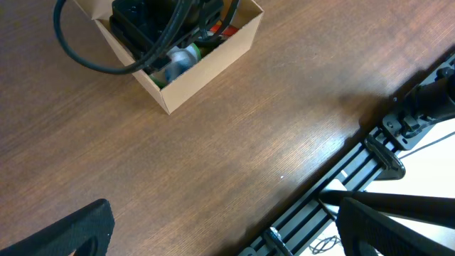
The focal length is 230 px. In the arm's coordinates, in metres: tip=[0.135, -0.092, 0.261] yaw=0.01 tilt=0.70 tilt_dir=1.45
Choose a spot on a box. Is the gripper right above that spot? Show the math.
Box: pixel (173, 95)
Where the gripper would land: (207, 191)
Gap right in the picture ≈ -0.053 m
Gap up in the picture ≈ 0.129 m
Picture right, in the arm's axes = (cos(yaw), sin(yaw)) = (cos(0.01), sin(0.01)) = (1.000, 0.010)
Picture up, in the arm's axes = (-sin(yaw), cos(yaw)) = (-0.010, 1.000)
Move = gap right * picture right + gap up * picture up = -0.053 * (1.000, 0.010) + 0.129 * (-0.010, 1.000) = (-0.054, 0.128) m
Target = tip + move = (0.135, -0.092) + (-0.054, 0.128) = (0.081, 0.036) m
Distance to move = sqrt((-0.054)^2 + 0.128^2) = 0.139 m
Lined up (within 0.02 m)? 0.139 >= 0.02, so no
